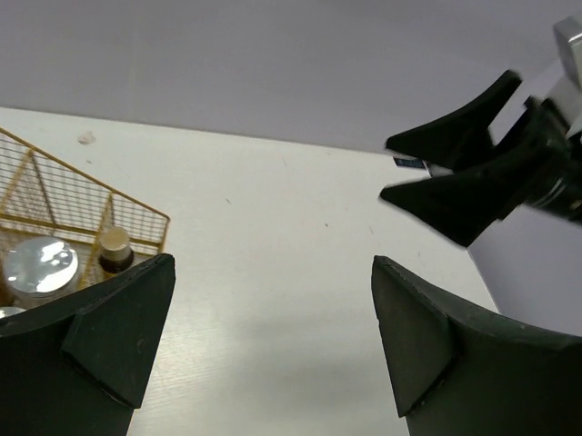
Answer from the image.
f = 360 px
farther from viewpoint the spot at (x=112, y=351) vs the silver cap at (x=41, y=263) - the silver cap at (x=41, y=263)
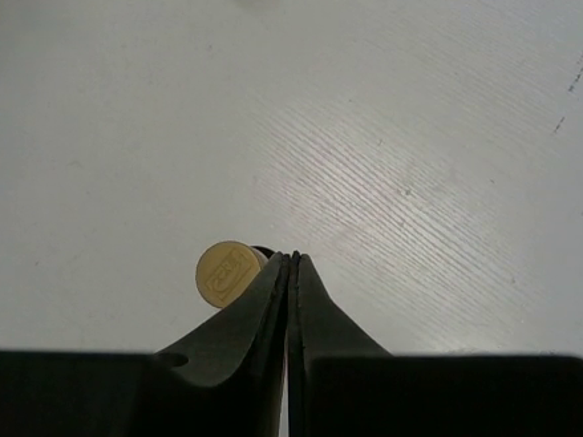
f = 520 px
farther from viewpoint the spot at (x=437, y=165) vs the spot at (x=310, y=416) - the spot at (x=437, y=165)
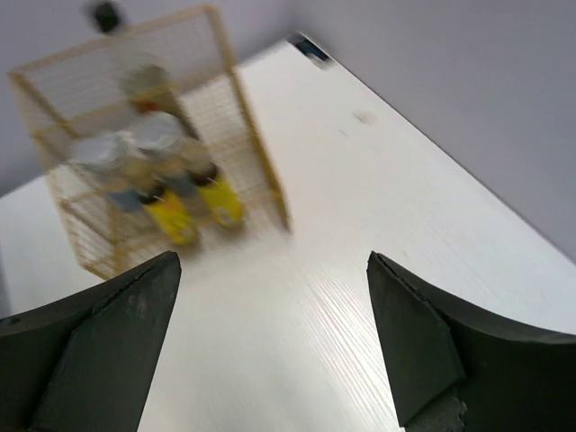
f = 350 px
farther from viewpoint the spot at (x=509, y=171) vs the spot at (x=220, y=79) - the spot at (x=220, y=79)
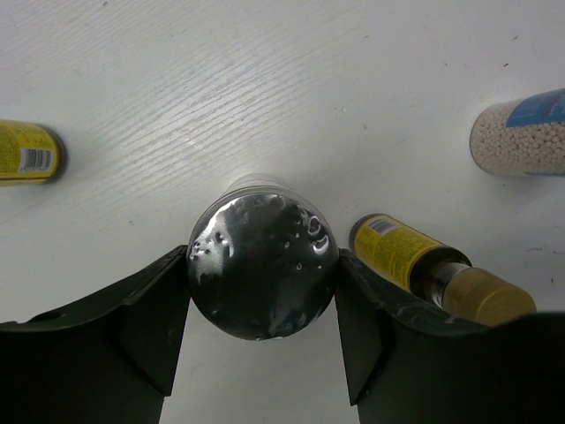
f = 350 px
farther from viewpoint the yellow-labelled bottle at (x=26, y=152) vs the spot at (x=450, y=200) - the spot at (x=450, y=200)
